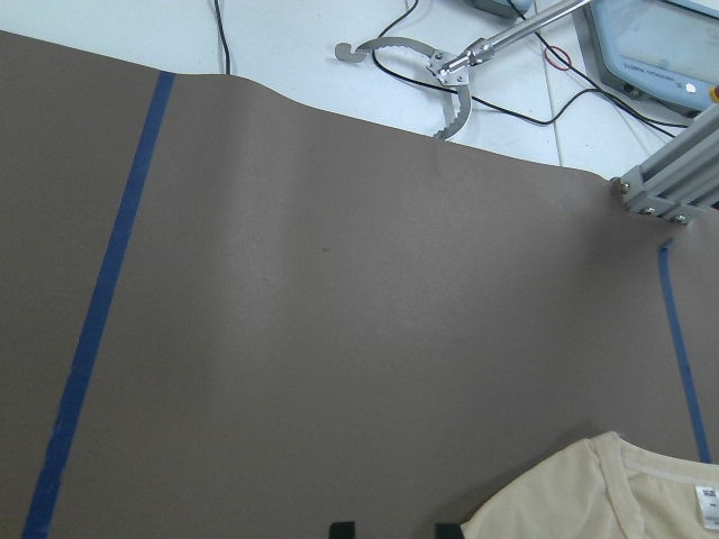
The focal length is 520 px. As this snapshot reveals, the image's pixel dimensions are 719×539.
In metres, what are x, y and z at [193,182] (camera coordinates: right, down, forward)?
(-0.104, -0.057, 0.328)

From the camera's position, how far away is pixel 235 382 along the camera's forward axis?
284 mm

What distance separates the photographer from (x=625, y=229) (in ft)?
1.398

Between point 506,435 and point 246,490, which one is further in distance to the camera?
point 506,435

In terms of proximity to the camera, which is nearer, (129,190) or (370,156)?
(129,190)

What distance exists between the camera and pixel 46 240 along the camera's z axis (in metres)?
0.286

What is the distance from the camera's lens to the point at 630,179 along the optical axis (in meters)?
0.428

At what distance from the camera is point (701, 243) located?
448 millimetres

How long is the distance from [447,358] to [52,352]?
22.1 centimetres

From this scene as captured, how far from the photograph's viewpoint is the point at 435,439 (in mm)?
304

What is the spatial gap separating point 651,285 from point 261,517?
334 mm

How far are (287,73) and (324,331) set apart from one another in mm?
331

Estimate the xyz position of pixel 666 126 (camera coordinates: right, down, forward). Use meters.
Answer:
(0.409, -0.195, 0.694)

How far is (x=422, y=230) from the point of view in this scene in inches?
14.39

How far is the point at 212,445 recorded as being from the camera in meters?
0.267

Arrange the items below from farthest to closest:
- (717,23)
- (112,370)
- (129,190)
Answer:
(717,23) > (129,190) > (112,370)

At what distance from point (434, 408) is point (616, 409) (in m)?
0.134

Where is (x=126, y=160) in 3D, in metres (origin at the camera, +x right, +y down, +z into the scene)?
(-0.144, -0.069, 0.321)

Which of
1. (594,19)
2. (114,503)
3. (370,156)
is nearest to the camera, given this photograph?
(114,503)

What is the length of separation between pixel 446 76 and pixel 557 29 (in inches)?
9.92

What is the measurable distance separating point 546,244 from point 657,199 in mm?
105

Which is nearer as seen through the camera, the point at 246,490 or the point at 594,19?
the point at 246,490

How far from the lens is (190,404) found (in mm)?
272
